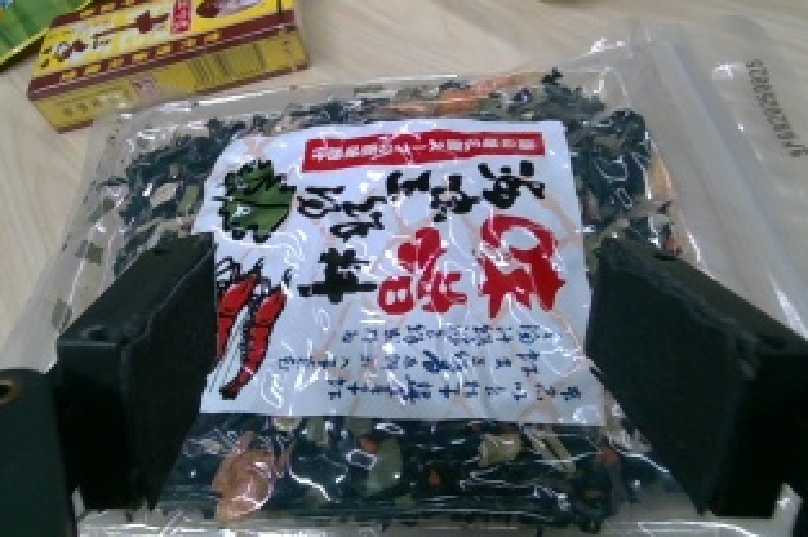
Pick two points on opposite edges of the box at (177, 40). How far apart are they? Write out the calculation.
Real span: about 11.9 cm
Endpoints: (32, 78), (295, 10)
Apparent span = sqrt((295 - 32)^2 + (78 - 10)^2) = 272 px
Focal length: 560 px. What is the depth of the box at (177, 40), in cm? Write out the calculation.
Depth = focal length * real span / apparent span = 560 * 11.9 / 272 = 24.5 cm
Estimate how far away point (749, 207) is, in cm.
16.3
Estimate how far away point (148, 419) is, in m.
0.07
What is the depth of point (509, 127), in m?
0.18
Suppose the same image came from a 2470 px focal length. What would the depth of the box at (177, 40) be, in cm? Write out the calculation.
Depth = focal length * real span / apparent span = 2470 * 11.9 / 272 = 108.1 cm
